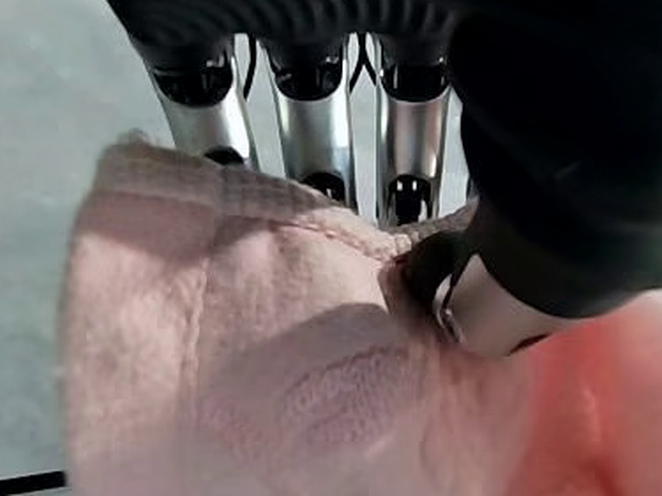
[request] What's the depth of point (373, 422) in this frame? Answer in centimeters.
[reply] Looks like 12.8 cm.
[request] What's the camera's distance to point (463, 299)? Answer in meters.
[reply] It's roughly 0.103 m from the lens.
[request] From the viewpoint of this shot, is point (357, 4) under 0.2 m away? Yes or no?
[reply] yes
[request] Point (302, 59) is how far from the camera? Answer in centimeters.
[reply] That's 11.8 cm.
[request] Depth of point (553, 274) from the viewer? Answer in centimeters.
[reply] The depth is 8.0 cm.
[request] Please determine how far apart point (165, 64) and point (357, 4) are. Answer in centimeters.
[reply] It comes to 4.9 cm.
